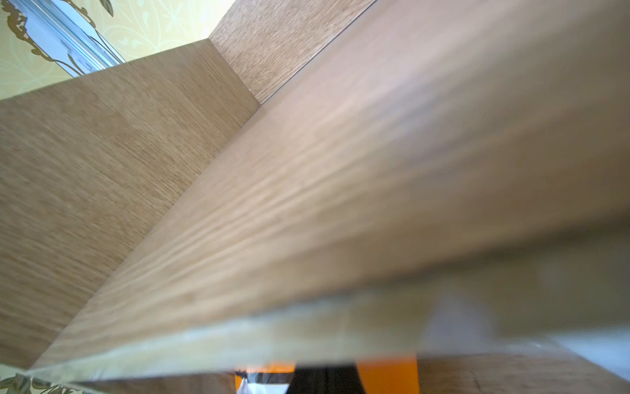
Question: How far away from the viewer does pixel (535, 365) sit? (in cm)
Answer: Maybe 10.9 cm.

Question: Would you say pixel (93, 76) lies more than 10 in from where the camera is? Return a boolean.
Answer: False

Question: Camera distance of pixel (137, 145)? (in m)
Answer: The camera is 0.139 m from pixel (137, 145).

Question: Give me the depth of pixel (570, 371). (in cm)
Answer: Roughly 10.2 cm.

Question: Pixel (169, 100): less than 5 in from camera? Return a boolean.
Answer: False

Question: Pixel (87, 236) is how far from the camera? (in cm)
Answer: Maybe 10.7 cm.

